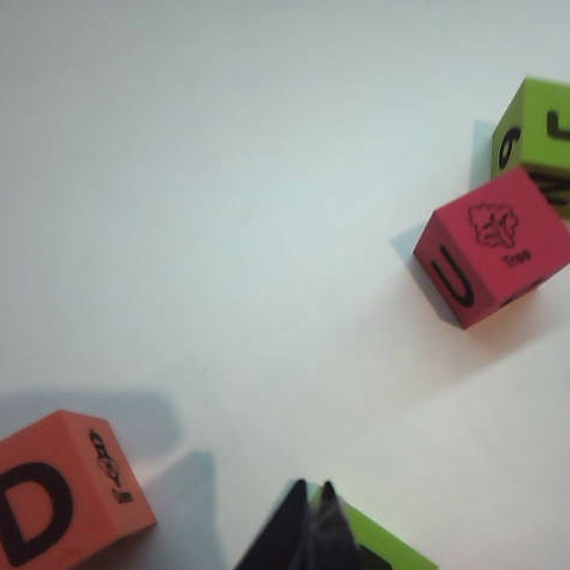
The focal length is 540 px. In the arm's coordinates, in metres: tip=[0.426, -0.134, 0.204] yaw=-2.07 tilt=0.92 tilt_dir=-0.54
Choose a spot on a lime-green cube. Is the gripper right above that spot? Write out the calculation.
Lime-green cube: pixel (559, 131)
Going straight down, the gripper lands at: (321, 513)
Offset right in the image ~ 0.109 m
Offset up in the image ~ 0.177 m
Image right, in the arm's axes = (cos(yaw), sin(yaw)) = (cos(-2.07), sin(-2.07)) = (-0.479, -0.878)
Image up, in the arm's axes = (-sin(yaw), cos(yaw)) = (0.878, -0.479)
Move = offset right * image right + offset up * image up = 0.109 * (-0.479, -0.878) + 0.177 * (0.878, -0.479) = (0.103, -0.180) m
Target = tip + move = (0.426, -0.134) + (0.103, -0.180) = (0.529, -0.314) m
Length of the move = sqrt(0.103**2 + (-0.180)**2) = 0.207 m
Lined up (within 0.02 m)? 0.207 >= 0.02, so no
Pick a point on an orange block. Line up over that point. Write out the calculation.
Orange block: pixel (61, 495)
Going straight down, the gripper lands at: (321, 513)
Offset right in the image ~ -0.090 m
Offset up in the image ~ 0.004 m
Image right, in the arm's axes = (cos(yaw), sin(yaw)) = (cos(-2.07), sin(-2.07)) = (-0.479, -0.878)
Image up, in the arm's axes = (-sin(yaw), cos(yaw)) = (0.878, -0.479)
Move = offset right * image right + offset up * image up = -0.090 * (-0.479, -0.878) + 0.004 * (0.878, -0.479) = (0.047, 0.077) m
Target = tip + move = (0.426, -0.134) + (0.047, 0.077) = (0.473, -0.057) m
Length of the move = sqrt(0.047**2 + 0.077**2) = 0.090 m
Lined up before moving (within 0.02 m)? 0.090 >= 0.02, so no
